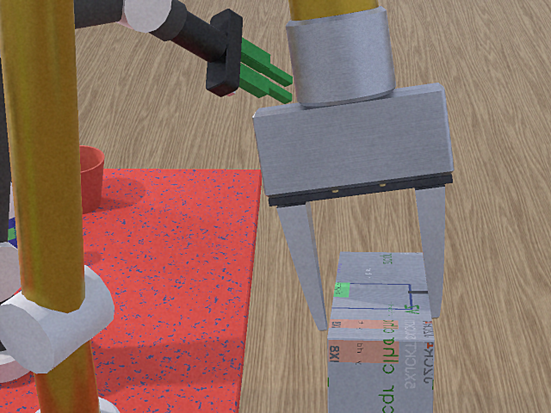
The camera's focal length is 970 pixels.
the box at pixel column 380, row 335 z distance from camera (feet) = 2.1
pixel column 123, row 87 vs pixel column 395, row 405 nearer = pixel column 395, row 405
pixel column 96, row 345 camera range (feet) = 4.0
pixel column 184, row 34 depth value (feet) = 4.0
